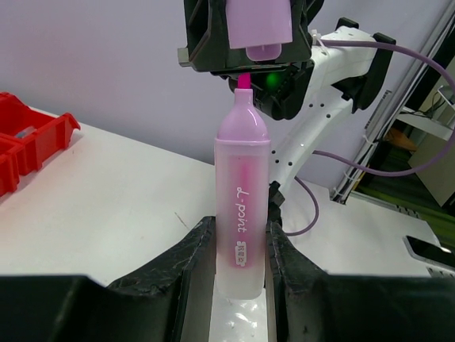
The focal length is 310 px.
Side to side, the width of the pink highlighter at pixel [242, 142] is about 22mm.
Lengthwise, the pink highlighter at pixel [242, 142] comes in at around 100mm.
